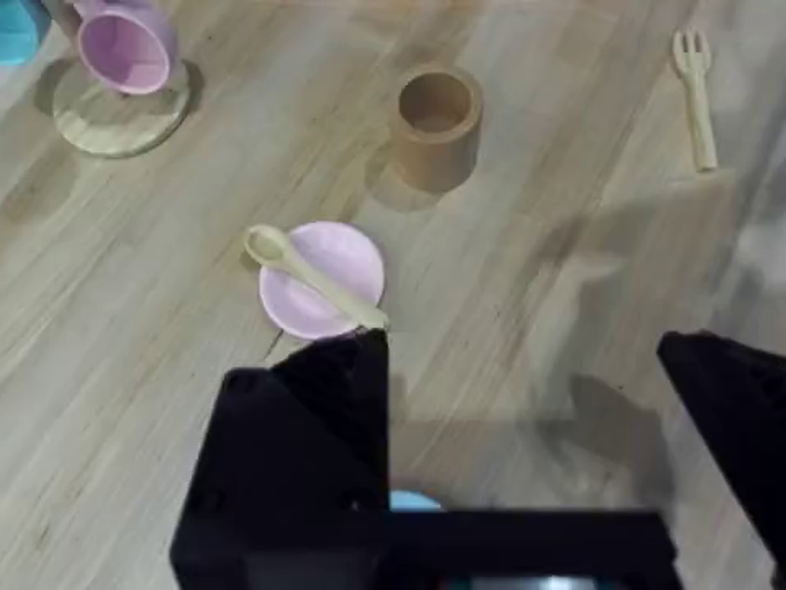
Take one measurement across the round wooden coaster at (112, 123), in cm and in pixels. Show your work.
Real size ≈ 9.9 cm
Edges: (53, 111), (187, 109)
Apparent size = sqrt((187 - 53)^2 + (111 - 109)^2) = 134 px
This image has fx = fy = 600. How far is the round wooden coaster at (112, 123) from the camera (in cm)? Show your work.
Depth = focal length * real size / apparent size = 600 * 9.9 / 134 = 44.3 cm
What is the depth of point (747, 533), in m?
0.324
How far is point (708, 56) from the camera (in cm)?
42.5
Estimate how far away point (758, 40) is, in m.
0.429
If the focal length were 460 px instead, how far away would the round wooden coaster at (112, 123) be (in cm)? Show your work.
Depth = focal length * real size / apparent size = 460 * 9.9 / 134 = 34.0 cm
